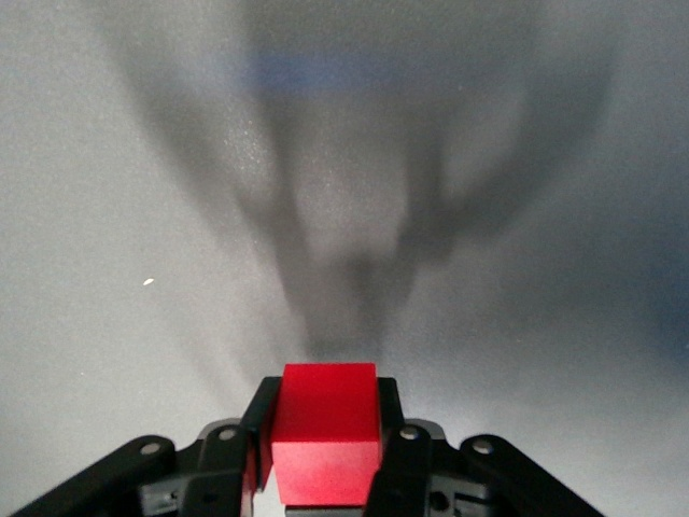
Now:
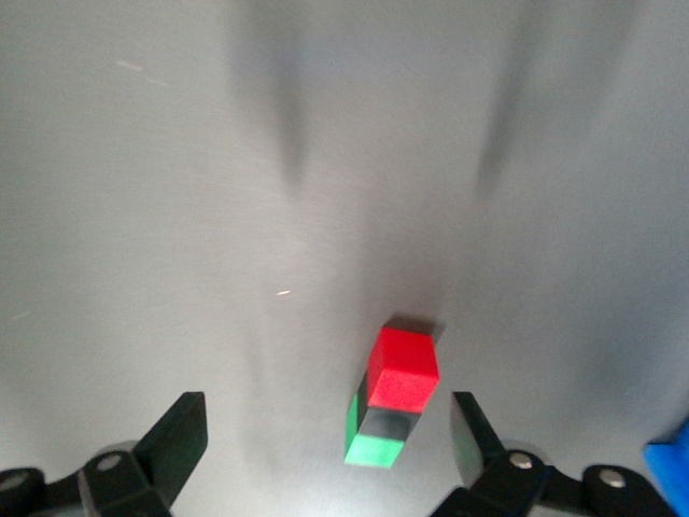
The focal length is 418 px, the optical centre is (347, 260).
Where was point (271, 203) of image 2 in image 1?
[53, 135]
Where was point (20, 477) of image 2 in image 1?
on the gripper
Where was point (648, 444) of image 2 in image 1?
out of view
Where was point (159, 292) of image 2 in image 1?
out of view
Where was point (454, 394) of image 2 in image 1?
on the gripper
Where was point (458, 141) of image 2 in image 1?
out of view
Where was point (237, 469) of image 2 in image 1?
hidden
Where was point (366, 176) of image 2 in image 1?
[188, 52]
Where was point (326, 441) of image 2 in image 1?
hidden
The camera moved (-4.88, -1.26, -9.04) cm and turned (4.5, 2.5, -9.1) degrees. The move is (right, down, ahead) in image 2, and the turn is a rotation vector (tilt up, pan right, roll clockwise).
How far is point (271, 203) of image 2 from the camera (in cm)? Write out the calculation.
In image 1: (53, 135)
Lens distortion: small
Without the rotation = (53, 135) rotated by (-4.5, -2.5, 9.1) degrees = (54, 120)
Disparity in x = 54 - 271 = -217 px
Pixels from centre = 54 - 347 = -293 px
Depth = (focal length * move right - pixels from centre * move ahead) / disparity = (418 * (-4.88) - (-293) * (-9.04)) / (-217) = (-2039.84 - 2648.72) / (-217) = -4688.56 / (-217) = 21.6 cm
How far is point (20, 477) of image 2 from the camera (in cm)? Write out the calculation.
In image 1: it moves with the camera, so can't triangulate
Estimated depth ≈ 9.7 cm
